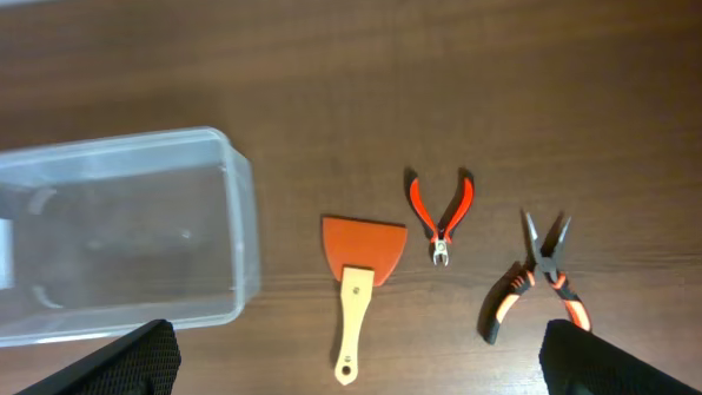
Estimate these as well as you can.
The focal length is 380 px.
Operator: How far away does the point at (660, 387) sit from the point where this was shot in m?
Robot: roughly 0.060 m
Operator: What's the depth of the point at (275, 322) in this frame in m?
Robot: roughly 0.447 m
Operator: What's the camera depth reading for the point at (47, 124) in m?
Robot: roughly 0.489 m
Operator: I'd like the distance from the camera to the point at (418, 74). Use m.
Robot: roughly 0.460 m
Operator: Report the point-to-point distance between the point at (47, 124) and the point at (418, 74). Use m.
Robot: roughly 0.474 m
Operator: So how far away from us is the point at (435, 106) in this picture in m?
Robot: roughly 0.455 m
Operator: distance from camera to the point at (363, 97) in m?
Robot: roughly 0.462 m
